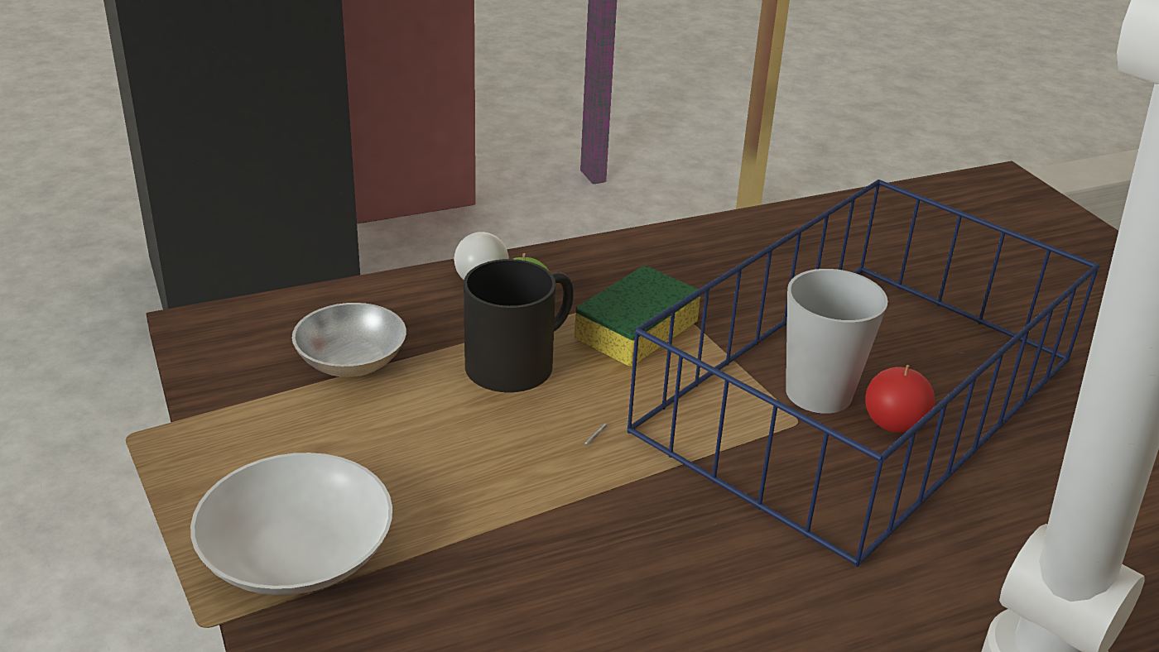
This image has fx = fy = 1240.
the bowl at (x=291, y=523) distance to camera (inches) = 39.0
depth to the cup at (x=829, y=342) (inches) = 42.9
the surface at (x=667, y=170) depth estimate (inches) = 136.6
depth reading for the ball at (x=478, y=251) (inches) = 49.9
3D distance between the bowl at (x=291, y=523) and the ball at (x=478, y=251) (inches) = 15.1
d(the surface at (x=393, y=329), the cup at (x=829, y=342)) (inches) = 16.2
the surface at (x=996, y=529) camera distance (inches) = 40.4
viewer distance to the surface at (x=435, y=60) (inches) = 117.8
